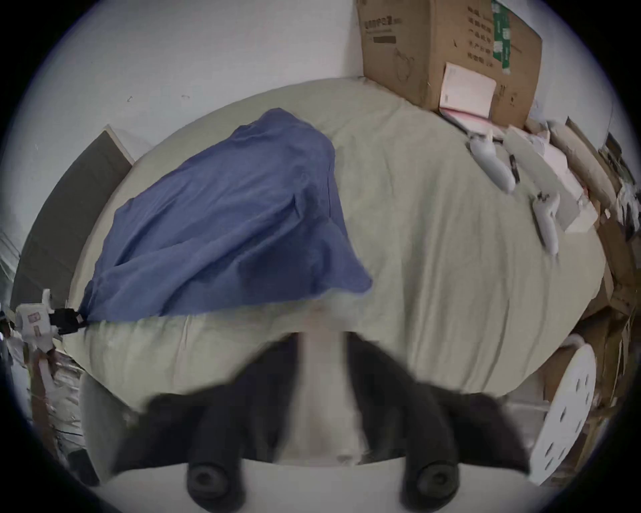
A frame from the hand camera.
**How far into the scene is the spot at [362, 278], counting from the camera? Round it. Spell it out.**
seventeen centimetres

**distance camera the spot at [474, 291]
Round it. Spell it out.**
fifteen centimetres

**What's the distance to the spot at [429, 307] from the camera position? Round it. Spell it out.**
sixteen centimetres

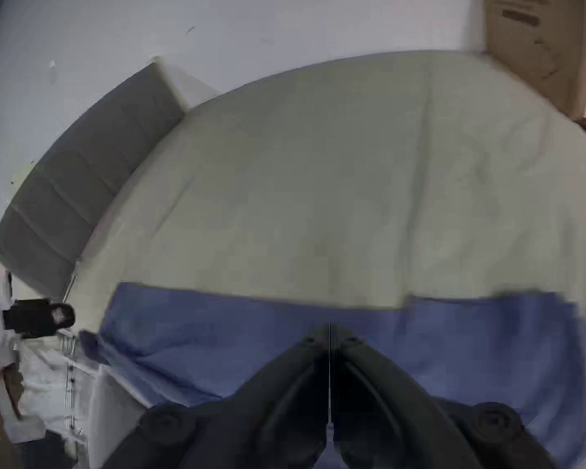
**How far into the scene is the spot at [413, 74], counting from the camera? Round it. Spell it out.**
forty-nine centimetres

**distance camera the spot at [152, 288]
Round it. Spell it out.**
thirty-seven centimetres

**What's the distance to the spot at [356, 319] from the camera position? Round it. Spell it out.**
twenty-two centimetres

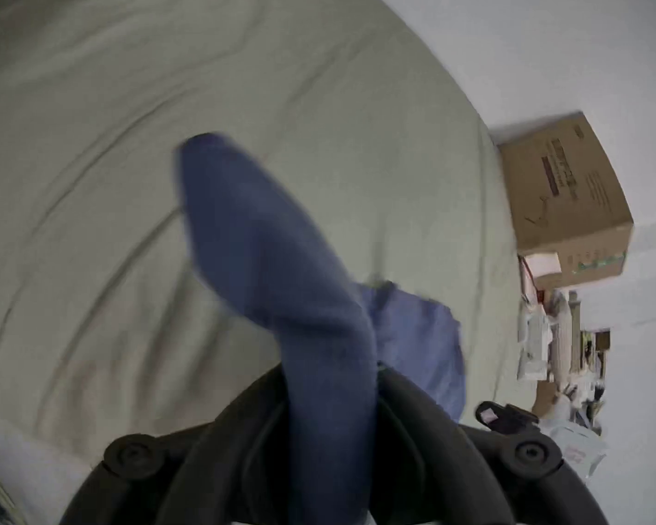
**How far into the scene is the spot at [356, 222], counting from the camera? Round it. Spell it out.**
thirty centimetres

**distance camera the spot at [197, 127]
Round it. Spell it out.**
nineteen centimetres

**What's the distance to the spot at [145, 177] from the camera position? Round it. Spell it out.**
seventeen centimetres

